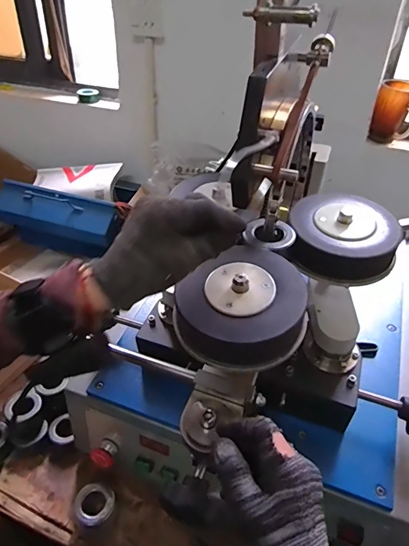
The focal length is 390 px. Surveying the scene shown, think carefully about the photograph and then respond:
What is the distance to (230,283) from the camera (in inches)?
15.56

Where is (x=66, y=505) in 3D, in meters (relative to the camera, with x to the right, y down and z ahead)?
(-0.214, 0.361, 0.607)

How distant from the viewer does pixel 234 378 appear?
439mm

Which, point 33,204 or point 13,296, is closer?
point 13,296

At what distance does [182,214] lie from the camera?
31.5 cm

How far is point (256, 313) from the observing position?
0.372 metres

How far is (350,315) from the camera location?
0.497 m

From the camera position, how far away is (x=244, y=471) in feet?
0.981

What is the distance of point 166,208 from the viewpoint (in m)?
0.309

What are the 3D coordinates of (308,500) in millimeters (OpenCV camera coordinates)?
(75, 164, 282)

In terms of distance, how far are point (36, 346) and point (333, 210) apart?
365mm

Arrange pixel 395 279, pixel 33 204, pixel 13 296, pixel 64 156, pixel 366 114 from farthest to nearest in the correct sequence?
pixel 64 156 > pixel 33 204 > pixel 366 114 > pixel 395 279 > pixel 13 296

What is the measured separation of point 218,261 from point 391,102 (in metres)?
0.671

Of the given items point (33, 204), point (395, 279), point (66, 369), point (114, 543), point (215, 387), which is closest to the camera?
point (66, 369)

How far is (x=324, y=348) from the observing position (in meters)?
0.496

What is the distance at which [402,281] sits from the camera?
2.297ft

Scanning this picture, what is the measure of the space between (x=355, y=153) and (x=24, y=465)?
0.889m

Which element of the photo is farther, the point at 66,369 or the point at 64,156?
the point at 64,156

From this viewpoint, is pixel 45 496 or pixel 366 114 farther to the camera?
pixel 366 114

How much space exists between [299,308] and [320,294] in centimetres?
16.3

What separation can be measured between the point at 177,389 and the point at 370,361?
30.0 centimetres

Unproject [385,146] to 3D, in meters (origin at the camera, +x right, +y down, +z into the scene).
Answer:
(0.420, -0.292, 0.903)

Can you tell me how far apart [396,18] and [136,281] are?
0.812m
